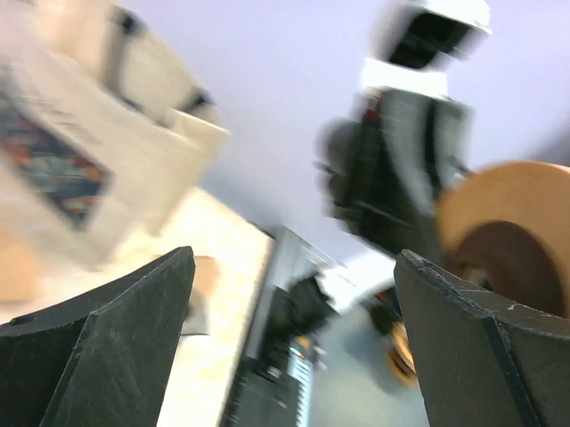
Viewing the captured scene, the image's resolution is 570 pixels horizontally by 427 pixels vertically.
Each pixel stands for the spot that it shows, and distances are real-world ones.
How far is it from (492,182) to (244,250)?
0.630 metres

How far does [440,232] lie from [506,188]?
0.044 metres

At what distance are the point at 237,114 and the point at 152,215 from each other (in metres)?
0.311

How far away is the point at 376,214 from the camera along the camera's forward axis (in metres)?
0.236

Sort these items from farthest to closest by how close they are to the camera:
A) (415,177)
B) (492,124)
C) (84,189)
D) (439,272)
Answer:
(492,124), (84,189), (415,177), (439,272)

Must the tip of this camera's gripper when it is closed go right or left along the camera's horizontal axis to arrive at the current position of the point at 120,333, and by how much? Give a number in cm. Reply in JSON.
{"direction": "left", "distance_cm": 4.4}

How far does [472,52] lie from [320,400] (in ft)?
2.283

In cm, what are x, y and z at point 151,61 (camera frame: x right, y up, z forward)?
(-21.8, 24.1, 54.5)

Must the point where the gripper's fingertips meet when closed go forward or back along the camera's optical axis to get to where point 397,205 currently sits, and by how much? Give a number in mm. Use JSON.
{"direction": "forward", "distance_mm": 73}

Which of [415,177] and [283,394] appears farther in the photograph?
[283,394]

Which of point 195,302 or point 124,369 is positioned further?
point 195,302

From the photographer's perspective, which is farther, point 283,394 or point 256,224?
point 256,224

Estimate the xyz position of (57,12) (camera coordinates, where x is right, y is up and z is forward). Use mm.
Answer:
(-344, 298, 510)

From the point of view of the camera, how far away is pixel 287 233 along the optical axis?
0.894 metres

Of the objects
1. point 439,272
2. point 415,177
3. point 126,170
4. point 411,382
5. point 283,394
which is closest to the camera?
point 439,272

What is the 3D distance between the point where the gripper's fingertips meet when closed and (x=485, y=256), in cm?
8.8

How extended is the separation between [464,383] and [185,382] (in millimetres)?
483

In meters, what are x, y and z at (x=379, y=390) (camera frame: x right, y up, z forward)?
(0.192, -0.377, 0.735)

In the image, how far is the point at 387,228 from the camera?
231 mm

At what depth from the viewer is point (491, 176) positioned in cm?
15.9

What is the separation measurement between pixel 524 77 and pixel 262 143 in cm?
53.6

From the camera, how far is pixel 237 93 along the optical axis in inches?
29.26

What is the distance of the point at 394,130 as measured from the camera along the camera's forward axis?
0.701ft

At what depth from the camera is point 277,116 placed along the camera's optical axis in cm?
75.9

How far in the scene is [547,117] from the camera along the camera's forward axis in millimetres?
683

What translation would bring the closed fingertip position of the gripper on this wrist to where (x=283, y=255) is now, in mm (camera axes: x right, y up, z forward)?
(-15, -79, 675)

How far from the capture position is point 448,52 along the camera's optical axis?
228 mm
